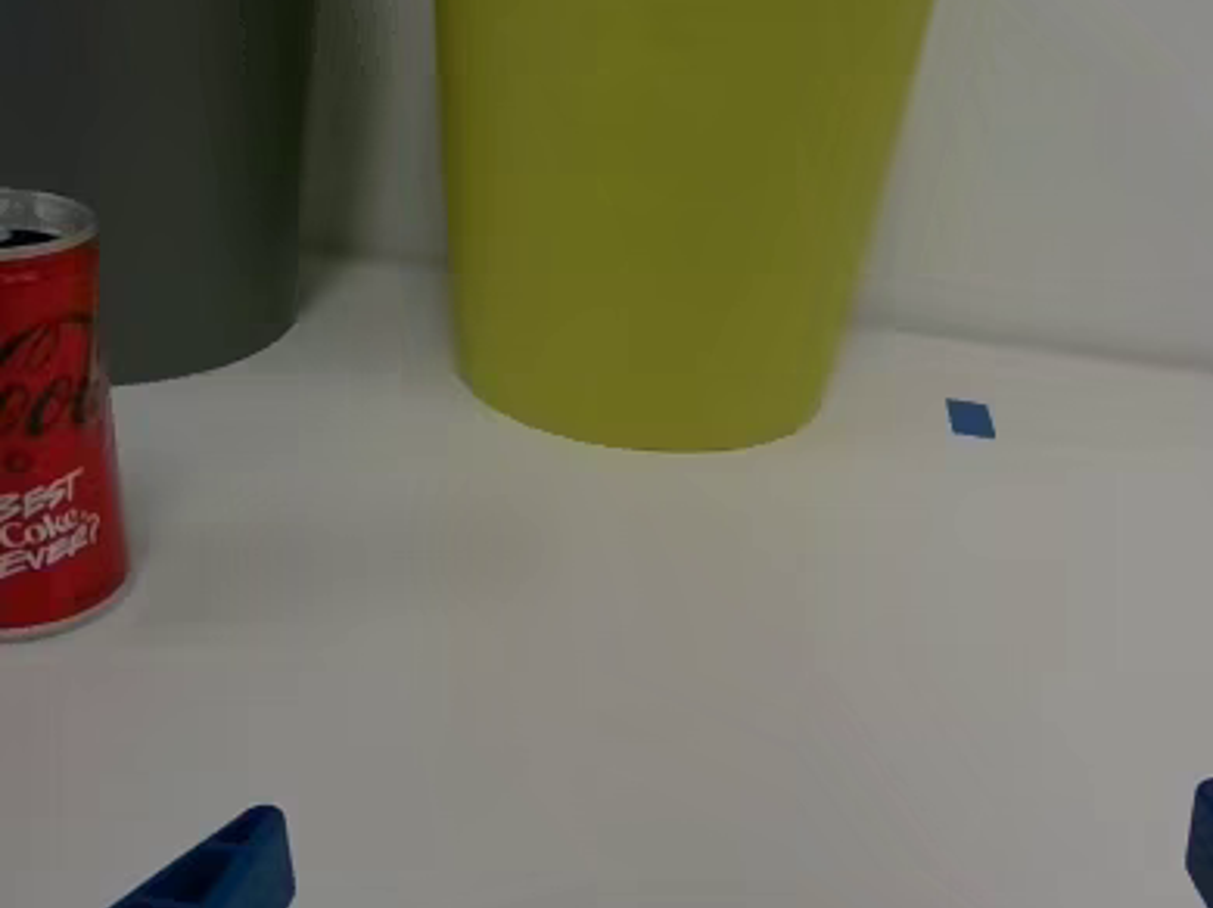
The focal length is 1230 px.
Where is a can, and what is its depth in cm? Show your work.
Location: (63, 545)
Edge pixels: (63, 197), (63, 626)
Apparent span = 626 - 197 = 429 px
Actual span ~ 10.9 cm
Distance from the camera = focal length * actual span / apparent span = 1230 * 10.9 / 429 = 31.3 cm
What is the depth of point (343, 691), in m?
0.312
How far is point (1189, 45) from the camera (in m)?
0.559
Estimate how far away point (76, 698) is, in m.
0.295
